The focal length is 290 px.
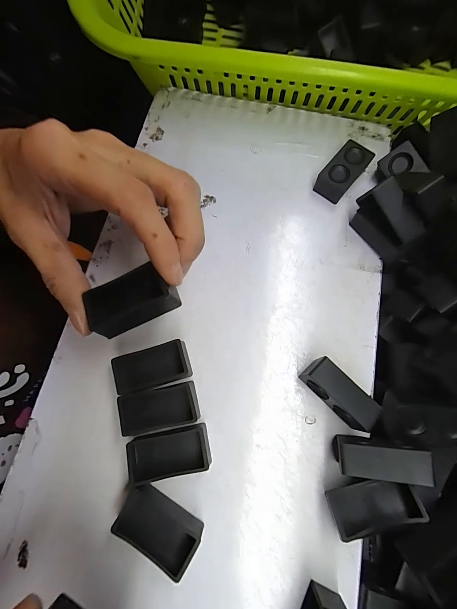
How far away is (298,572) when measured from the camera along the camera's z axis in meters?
0.15

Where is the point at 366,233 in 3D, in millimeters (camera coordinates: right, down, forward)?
(98, -50, 202)

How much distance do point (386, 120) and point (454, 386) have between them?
0.22m

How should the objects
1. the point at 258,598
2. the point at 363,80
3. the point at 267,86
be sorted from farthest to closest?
the point at 267,86
the point at 363,80
the point at 258,598

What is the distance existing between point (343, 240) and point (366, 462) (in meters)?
0.14

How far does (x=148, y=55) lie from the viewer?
19.0 centimetres

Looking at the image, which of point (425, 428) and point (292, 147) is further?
point (292, 147)

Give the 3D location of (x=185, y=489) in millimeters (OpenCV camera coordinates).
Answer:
(-24, 105, 162)

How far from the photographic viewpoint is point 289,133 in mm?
234

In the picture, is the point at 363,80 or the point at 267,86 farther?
the point at 267,86

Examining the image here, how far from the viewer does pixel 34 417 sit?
169 mm

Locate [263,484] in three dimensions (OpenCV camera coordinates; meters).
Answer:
(0.020, 0.103, 0.163)

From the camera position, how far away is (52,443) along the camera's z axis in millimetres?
171

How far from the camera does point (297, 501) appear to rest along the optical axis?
6.32 inches

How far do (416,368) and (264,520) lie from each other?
0.12m

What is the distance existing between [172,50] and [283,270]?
16.5 cm

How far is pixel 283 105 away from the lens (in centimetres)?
24.2

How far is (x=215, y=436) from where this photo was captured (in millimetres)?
169

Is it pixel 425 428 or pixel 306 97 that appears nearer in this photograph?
pixel 425 428

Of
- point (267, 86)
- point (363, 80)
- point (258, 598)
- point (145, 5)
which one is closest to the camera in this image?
point (258, 598)

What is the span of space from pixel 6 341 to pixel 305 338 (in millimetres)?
229

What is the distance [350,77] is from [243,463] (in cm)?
25.4

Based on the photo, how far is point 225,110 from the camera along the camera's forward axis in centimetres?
24.0
